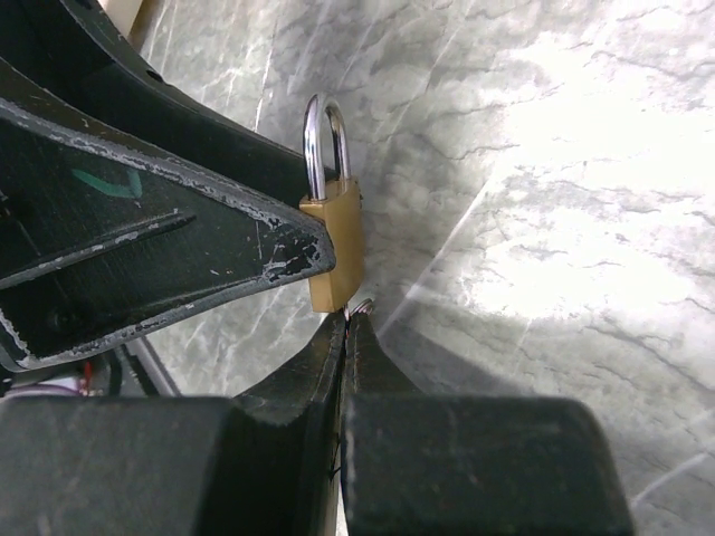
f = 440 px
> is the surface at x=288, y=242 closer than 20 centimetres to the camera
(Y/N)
Y
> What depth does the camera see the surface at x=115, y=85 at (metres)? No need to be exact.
0.14 metres
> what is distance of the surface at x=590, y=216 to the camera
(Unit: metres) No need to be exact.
0.10 metres
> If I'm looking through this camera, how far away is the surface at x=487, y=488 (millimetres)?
30 millimetres
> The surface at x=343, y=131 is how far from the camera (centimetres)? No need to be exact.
13 centimetres
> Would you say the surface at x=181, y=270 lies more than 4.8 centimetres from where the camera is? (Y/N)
Y
